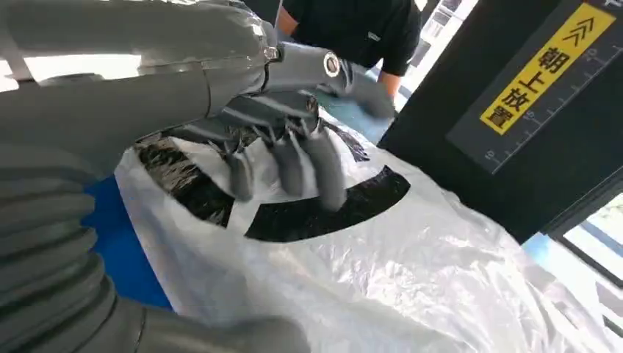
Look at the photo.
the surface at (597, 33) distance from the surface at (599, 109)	4.8 centimetres
